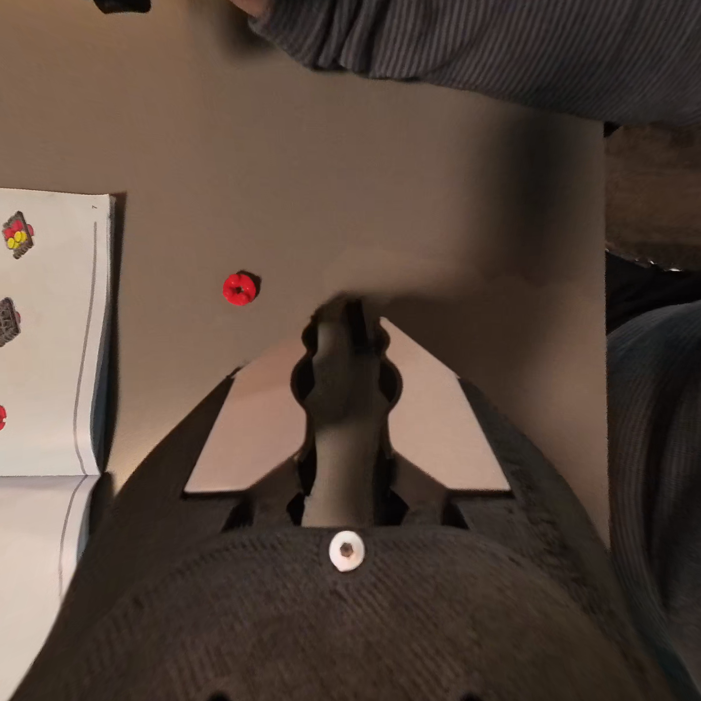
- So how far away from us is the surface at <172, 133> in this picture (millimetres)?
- 150 millimetres.
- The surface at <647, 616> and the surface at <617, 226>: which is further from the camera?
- The surface at <617, 226>.
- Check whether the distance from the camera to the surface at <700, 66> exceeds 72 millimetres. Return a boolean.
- True
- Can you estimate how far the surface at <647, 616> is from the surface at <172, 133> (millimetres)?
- 383 millimetres.
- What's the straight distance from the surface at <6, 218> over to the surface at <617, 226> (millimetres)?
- 1386 millimetres.
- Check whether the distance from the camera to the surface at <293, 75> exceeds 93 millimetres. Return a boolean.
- True
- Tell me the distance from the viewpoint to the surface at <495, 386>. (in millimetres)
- 165 millimetres.
